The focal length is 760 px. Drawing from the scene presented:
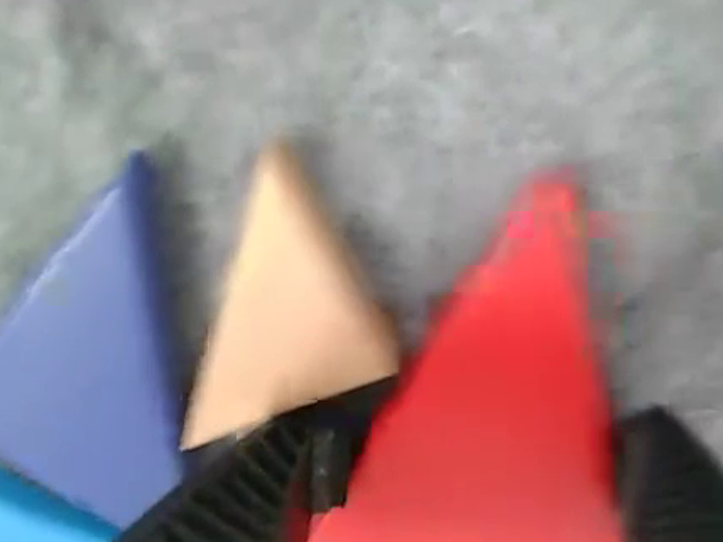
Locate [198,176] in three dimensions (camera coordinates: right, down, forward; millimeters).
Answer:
(-21, -12, 102)

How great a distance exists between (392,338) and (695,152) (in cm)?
4.7

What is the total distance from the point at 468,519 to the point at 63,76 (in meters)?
0.084

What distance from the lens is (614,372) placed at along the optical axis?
109 mm

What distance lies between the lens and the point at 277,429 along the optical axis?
10.9cm

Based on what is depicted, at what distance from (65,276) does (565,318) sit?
65 mm

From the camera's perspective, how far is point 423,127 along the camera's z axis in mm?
97

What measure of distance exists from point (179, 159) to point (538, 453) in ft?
0.211

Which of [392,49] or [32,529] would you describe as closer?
[392,49]

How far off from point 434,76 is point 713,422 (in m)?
0.067

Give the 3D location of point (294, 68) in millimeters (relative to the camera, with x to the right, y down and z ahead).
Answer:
(-8, -25, 95)

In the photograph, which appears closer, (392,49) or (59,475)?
(392,49)

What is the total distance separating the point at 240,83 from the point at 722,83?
60 millimetres

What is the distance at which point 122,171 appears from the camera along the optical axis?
9.7 cm

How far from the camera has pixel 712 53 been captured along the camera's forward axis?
0.298ft

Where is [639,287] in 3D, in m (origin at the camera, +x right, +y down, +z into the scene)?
(0.039, 0.002, 0.104)

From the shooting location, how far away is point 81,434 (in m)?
0.110

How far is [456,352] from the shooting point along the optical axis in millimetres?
102

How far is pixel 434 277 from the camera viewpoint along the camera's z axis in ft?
0.345

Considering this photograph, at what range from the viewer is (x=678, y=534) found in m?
0.089
